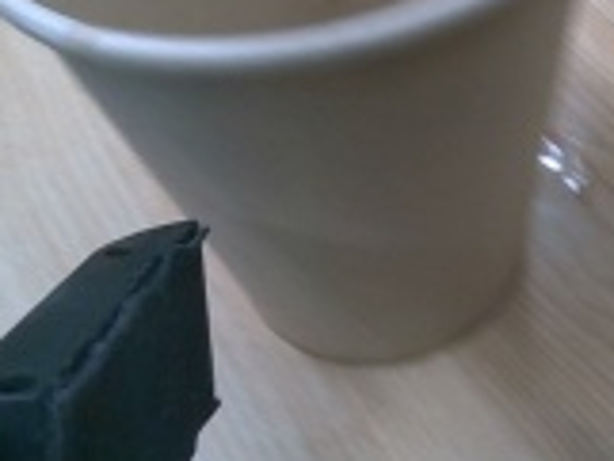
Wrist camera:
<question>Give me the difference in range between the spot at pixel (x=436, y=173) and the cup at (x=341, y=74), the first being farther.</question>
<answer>About 21 mm.</answer>
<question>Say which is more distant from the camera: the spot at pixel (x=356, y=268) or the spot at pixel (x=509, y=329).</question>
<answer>The spot at pixel (x=509, y=329).</answer>
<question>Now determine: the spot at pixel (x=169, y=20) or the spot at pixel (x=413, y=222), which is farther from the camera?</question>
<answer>The spot at pixel (x=169, y=20).</answer>
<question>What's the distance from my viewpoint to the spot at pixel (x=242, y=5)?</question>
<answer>About 138 mm.</answer>
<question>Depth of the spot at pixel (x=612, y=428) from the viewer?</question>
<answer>About 128 mm.</answer>
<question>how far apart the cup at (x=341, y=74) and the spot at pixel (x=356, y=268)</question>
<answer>About 44 mm.</answer>
